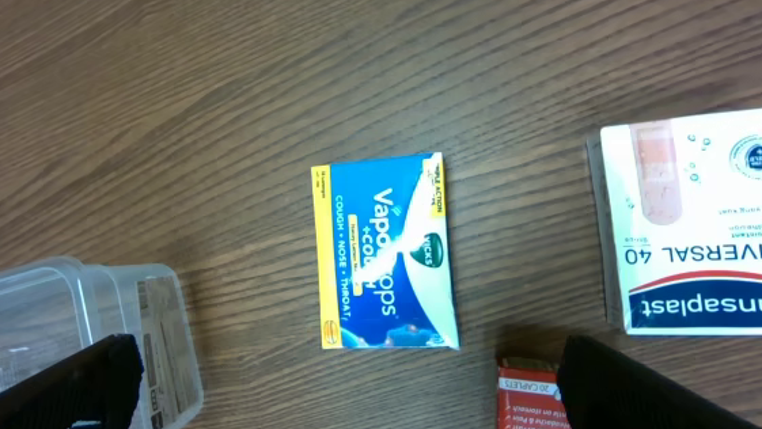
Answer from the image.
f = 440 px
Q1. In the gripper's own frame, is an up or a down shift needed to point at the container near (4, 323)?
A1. down

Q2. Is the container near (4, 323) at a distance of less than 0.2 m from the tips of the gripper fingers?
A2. no

